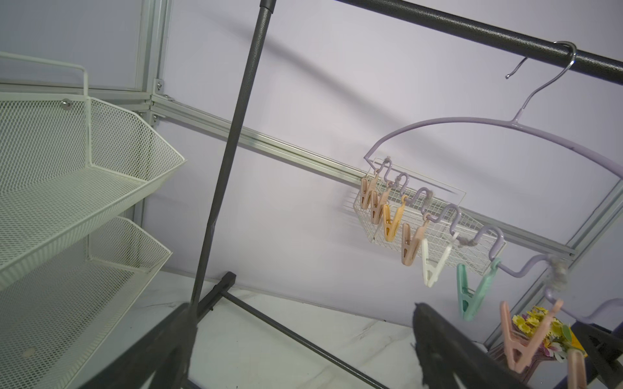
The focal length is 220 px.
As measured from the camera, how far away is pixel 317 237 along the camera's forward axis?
603 millimetres

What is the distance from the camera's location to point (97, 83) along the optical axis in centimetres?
33.2

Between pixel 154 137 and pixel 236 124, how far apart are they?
0.442 ft

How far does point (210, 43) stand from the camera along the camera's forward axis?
0.430 m

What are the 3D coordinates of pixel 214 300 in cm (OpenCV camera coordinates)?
(-22.5, 24.9, 53.5)

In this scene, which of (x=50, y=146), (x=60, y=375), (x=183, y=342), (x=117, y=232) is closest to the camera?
(x=183, y=342)

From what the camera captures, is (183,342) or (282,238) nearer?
(183,342)

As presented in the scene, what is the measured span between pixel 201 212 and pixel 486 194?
2.450ft

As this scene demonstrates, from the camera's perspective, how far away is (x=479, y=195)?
58.0 centimetres

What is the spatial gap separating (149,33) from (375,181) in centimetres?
52.1

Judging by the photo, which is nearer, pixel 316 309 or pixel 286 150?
pixel 286 150

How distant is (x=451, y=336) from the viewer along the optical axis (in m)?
0.076

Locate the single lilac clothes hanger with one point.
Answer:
(514, 123)

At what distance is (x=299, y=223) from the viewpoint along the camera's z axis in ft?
1.920

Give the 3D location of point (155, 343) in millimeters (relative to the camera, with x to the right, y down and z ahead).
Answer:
(-47, 44, 67)

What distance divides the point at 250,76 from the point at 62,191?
26.6 cm

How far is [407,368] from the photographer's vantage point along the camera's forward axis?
566mm

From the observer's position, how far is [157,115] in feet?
1.523
